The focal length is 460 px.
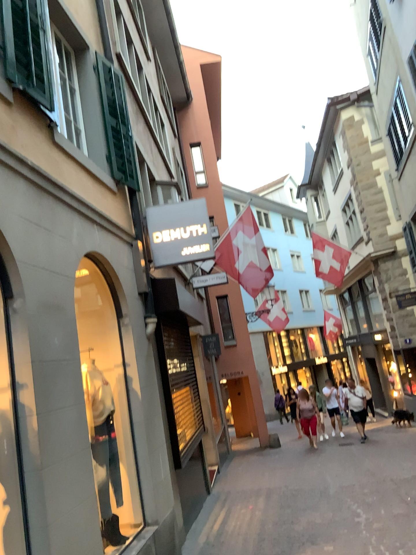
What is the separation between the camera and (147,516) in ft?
14.6

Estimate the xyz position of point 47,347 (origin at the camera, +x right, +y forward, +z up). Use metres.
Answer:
(-1.06, 3.09, -0.50)

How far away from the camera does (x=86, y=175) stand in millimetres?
4488

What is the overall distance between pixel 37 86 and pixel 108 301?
2.13 m

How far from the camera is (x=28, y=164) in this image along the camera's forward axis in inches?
128

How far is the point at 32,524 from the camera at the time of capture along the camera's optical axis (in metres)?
2.72

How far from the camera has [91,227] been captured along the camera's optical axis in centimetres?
434

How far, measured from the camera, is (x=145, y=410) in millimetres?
4828

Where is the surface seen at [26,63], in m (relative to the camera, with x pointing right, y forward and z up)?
(-1.39, 3.55, 1.60)

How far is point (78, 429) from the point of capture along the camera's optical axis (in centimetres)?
328

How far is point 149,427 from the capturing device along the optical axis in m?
4.80

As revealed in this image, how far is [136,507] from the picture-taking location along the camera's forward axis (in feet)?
14.3

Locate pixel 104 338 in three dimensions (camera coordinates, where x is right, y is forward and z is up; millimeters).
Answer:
(-1054, 4750, -682)

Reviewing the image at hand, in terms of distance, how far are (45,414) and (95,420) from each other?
1.48m

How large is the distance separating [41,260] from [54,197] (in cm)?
63
